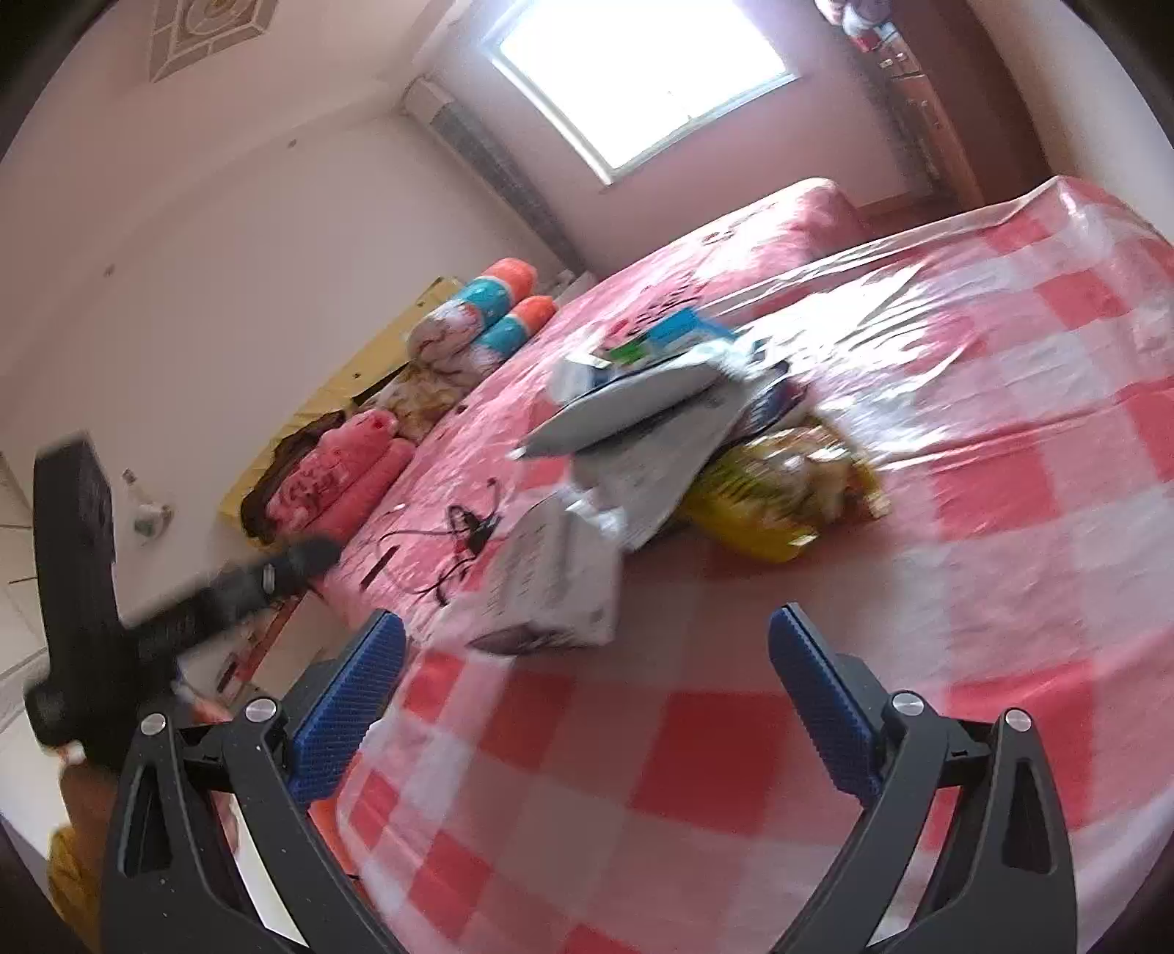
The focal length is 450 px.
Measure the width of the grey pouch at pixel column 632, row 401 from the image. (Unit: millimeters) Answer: Around 24 mm.
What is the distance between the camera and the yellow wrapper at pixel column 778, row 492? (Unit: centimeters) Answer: Around 16 cm.
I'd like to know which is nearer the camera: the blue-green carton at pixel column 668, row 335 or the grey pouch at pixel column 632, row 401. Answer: The grey pouch.
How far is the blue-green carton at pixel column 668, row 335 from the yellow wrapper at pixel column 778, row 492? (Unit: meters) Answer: Around 0.15 m.
